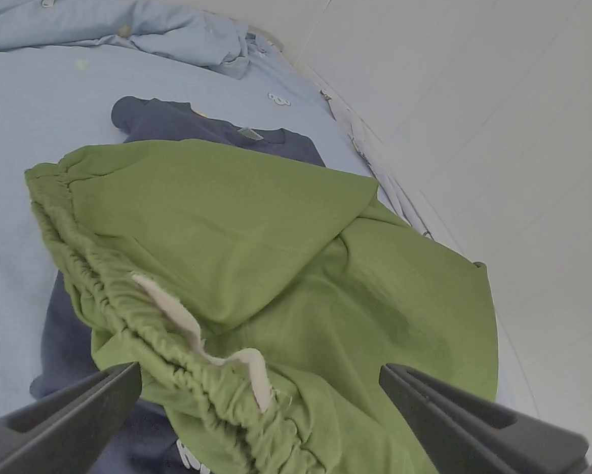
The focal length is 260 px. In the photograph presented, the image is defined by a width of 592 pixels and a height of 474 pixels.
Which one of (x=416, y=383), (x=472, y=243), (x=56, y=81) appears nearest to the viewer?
(x=416, y=383)

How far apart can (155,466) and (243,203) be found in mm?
151

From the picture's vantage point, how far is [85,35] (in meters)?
0.314

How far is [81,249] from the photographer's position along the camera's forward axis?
0.333ft

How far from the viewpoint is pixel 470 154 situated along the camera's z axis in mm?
383

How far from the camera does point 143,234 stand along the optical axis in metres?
0.129

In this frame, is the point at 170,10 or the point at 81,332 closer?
the point at 81,332

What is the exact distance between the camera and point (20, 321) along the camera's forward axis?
0.099 meters

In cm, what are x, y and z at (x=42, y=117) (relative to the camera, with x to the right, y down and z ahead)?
(-26.8, -13.4, 18.9)

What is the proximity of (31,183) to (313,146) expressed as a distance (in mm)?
361

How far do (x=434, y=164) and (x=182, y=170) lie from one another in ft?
1.423

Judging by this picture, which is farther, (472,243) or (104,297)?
(472,243)

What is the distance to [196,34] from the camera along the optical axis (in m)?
0.423

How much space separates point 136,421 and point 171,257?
0.292 ft

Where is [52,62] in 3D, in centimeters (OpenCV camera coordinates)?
(-36.2, -27.6, 25.1)

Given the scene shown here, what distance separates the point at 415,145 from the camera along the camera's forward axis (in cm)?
47.0

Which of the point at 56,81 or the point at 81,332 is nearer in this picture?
the point at 81,332

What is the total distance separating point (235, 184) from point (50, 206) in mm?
112

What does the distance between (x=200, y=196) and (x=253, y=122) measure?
11.30 inches

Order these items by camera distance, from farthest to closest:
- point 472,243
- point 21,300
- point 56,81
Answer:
point 472,243 → point 56,81 → point 21,300

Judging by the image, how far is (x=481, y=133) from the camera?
1.199 ft

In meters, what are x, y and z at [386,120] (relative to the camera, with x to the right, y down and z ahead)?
(0.196, -0.243, 0.528)

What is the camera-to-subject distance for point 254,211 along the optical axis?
5.98 inches
